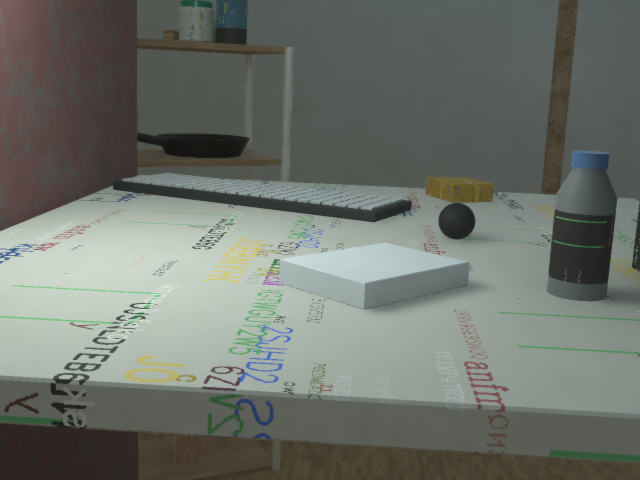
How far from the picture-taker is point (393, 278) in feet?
2.159

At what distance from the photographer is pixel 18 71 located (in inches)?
36.58

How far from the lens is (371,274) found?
0.664 m

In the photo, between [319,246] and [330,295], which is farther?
[319,246]

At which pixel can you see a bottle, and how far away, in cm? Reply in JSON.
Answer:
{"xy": [583, 230], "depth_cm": 68.4}

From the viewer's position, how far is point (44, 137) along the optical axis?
3.328 feet

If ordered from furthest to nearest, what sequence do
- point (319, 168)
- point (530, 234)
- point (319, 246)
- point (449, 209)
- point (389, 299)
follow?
point (319, 168)
point (530, 234)
point (449, 209)
point (319, 246)
point (389, 299)

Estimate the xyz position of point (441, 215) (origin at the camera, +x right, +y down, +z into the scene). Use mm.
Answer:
(141, -28, 940)

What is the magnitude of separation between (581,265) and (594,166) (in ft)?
0.277

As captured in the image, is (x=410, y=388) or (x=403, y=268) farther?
(x=403, y=268)

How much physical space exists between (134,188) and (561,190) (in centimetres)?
70.8

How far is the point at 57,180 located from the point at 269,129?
3.724 m

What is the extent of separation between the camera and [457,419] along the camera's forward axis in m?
0.460

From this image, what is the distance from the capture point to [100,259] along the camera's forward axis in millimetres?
775

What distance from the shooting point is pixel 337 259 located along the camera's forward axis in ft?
2.346

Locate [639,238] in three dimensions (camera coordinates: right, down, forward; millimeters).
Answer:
(323, -2, 819)

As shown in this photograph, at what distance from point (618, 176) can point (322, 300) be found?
151.08 inches

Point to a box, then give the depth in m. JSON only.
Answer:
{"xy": [459, 189], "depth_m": 1.247}

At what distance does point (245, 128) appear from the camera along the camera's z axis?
7.429 feet
